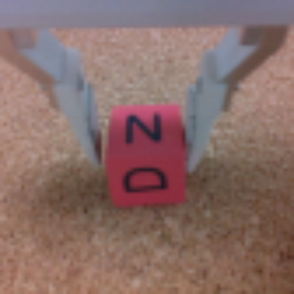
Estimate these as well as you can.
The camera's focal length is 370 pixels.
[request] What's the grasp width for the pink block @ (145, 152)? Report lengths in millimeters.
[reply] 35 millimeters
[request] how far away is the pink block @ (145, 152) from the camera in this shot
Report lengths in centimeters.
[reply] Looks like 16.6 centimeters.
